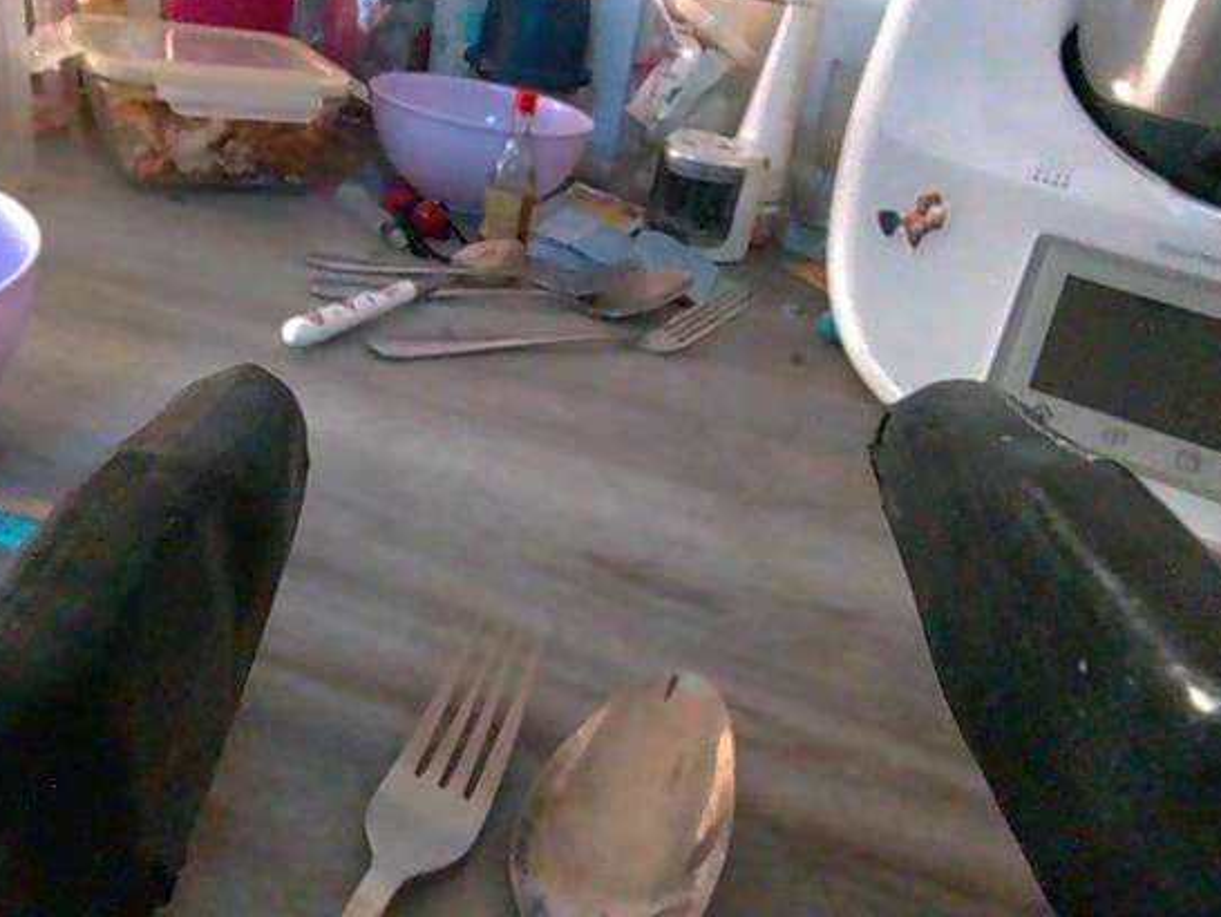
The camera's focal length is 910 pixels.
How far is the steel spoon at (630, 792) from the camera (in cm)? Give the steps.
Actual span ≈ 4.5 cm
Edges: (526, 792), (734, 792)
Apparent span = 734 - 526 = 208 px
Depth = focal length × actual span / apparent span = 910 × 4.5 / 208 = 19.7 cm
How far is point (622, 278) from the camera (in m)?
0.46
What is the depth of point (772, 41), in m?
0.55
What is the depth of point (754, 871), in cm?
18.8
